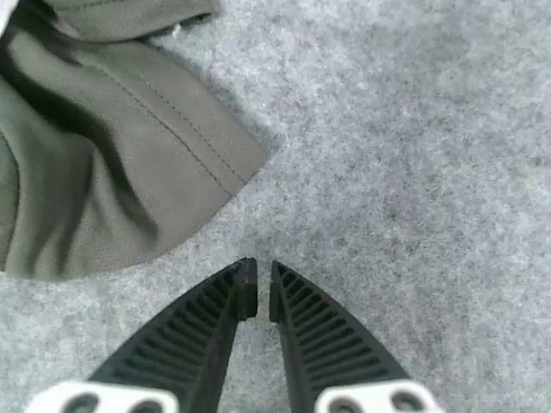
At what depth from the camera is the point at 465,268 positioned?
0.449 feet

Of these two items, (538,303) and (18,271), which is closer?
(18,271)

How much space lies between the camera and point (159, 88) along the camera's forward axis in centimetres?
13.0

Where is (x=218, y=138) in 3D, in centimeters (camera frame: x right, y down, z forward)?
(-2.2, -2.3, 13.1)

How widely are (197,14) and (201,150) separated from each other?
49mm

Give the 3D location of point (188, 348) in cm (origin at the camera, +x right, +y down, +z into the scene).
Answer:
(-2.1, 3.1, 8.5)

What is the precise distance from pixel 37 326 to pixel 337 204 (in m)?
0.110

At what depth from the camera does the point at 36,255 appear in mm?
114

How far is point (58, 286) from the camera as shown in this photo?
0.433 feet

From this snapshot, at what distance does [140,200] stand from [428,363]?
0.368 feet

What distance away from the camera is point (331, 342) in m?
0.090

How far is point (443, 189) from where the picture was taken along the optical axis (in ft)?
0.454

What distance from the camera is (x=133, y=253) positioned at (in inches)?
4.96

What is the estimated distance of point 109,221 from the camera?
0.403 feet

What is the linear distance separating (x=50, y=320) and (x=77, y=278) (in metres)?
0.017

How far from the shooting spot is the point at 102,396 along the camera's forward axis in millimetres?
66

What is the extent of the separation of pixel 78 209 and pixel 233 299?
0.187 ft

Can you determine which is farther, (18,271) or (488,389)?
(488,389)

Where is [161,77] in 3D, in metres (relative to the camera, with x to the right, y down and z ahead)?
(-0.041, -0.044, 0.131)

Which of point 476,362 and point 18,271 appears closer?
point 18,271
